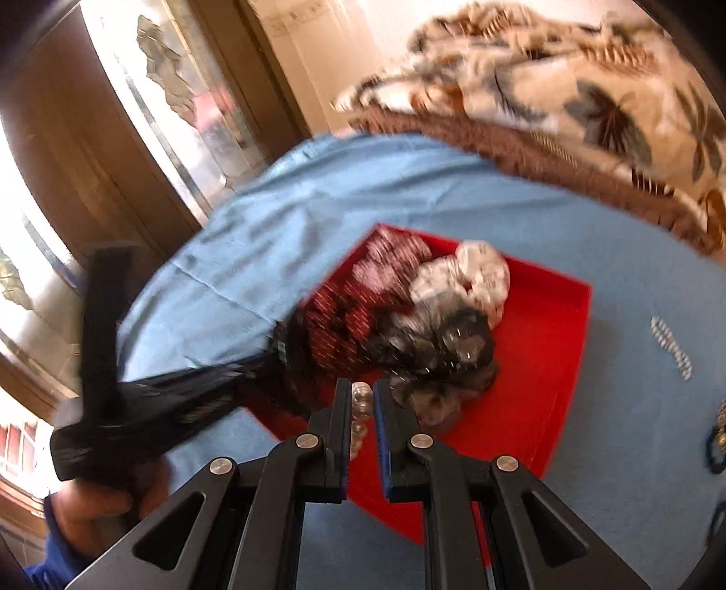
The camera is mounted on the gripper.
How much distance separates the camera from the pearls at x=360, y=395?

approx. 12.2 centimetres

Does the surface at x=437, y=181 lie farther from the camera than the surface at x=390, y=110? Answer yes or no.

no

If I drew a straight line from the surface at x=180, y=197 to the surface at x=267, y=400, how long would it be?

approx. 88.7 centimetres

